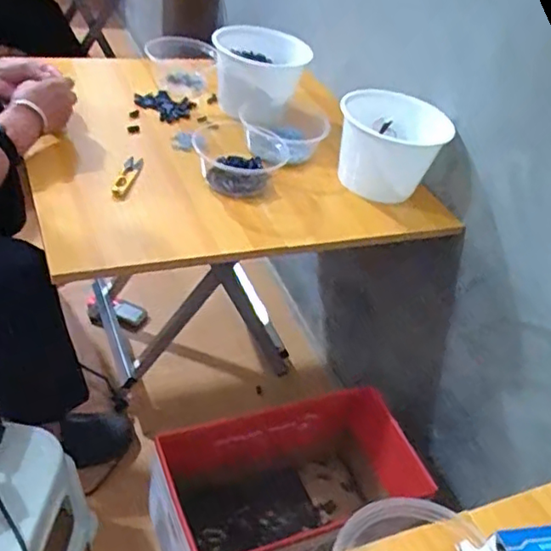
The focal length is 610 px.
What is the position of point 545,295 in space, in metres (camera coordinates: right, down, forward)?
(0.362, 0.027, 0.826)

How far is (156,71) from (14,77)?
0.814 feet

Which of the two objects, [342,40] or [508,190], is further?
[342,40]

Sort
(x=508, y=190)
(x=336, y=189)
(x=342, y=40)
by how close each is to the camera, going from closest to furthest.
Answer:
(x=508, y=190) < (x=336, y=189) < (x=342, y=40)

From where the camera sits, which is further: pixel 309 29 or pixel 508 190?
pixel 309 29

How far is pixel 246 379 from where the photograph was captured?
129.3 centimetres

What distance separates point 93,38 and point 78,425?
62.51 inches

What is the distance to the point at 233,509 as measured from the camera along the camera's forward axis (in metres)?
1.027

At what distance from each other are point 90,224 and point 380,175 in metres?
0.438

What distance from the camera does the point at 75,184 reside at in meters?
0.858

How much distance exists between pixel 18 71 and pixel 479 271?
0.811m

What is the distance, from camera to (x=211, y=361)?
1.309m

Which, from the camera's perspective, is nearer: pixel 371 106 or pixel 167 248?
pixel 167 248

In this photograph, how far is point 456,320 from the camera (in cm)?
97.5

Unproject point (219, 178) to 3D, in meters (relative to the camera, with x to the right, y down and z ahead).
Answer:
(-0.082, -0.142, 0.887)

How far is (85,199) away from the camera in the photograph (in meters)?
0.829

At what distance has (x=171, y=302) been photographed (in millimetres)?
1384

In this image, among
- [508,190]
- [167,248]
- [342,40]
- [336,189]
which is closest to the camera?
[167,248]

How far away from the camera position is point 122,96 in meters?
1.045

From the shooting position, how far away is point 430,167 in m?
0.916

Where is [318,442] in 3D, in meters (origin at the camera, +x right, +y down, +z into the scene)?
(0.075, 0.292, 1.058)

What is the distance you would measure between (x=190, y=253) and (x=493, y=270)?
1.463ft

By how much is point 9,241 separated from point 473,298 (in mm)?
679
